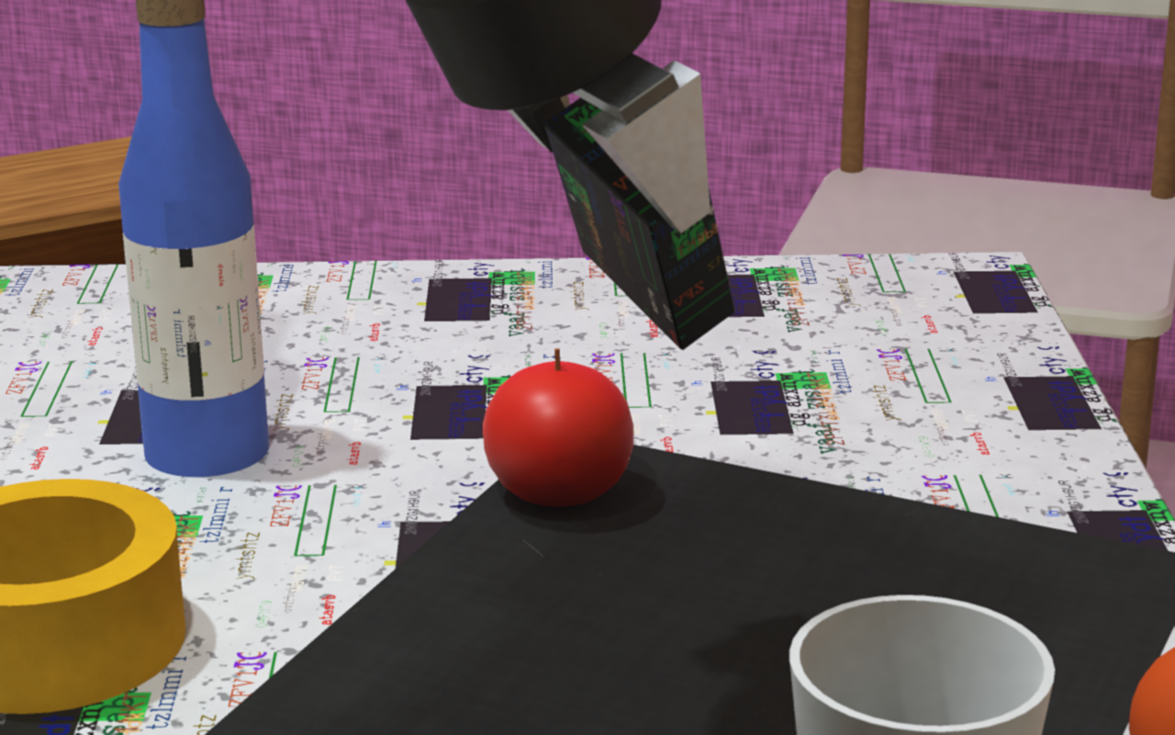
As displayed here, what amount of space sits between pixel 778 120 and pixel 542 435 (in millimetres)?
2189

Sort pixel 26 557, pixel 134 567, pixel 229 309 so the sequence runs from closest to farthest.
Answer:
pixel 134 567 < pixel 26 557 < pixel 229 309

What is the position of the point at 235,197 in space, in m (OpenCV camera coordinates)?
(-0.160, -0.077, 1.022)

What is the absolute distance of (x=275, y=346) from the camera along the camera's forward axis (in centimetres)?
120.7

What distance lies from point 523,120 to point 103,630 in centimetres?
25.6

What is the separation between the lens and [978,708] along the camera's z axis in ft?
2.39

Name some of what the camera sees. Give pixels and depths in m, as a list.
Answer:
- bottle (191, 260): 1.020 m

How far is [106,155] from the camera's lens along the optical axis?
190.3cm

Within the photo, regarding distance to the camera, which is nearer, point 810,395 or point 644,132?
point 644,132

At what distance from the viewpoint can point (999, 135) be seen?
10.017 feet

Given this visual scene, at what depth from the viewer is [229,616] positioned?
3.092 feet

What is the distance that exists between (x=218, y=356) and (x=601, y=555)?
205 millimetres

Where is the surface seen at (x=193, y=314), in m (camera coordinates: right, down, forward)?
(-0.181, -0.024, 1.030)

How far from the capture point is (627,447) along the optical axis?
1016 millimetres

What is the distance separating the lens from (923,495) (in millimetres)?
1041

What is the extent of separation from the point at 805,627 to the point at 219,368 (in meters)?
0.42

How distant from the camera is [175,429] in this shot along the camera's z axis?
41.51 inches

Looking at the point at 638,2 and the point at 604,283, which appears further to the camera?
the point at 604,283
